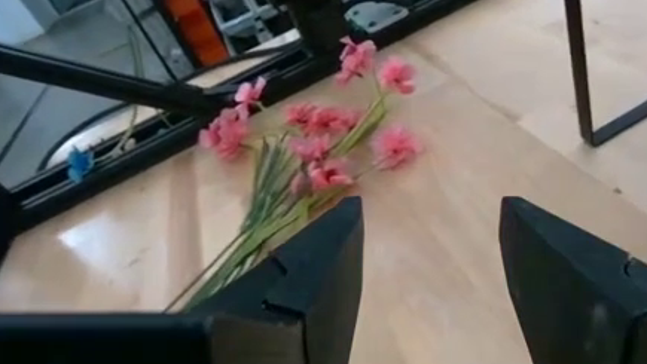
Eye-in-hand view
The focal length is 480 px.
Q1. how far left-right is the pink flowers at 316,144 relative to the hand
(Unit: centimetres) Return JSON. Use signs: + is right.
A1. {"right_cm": -5.9}

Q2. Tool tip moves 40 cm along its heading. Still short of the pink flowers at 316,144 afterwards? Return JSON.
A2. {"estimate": false}

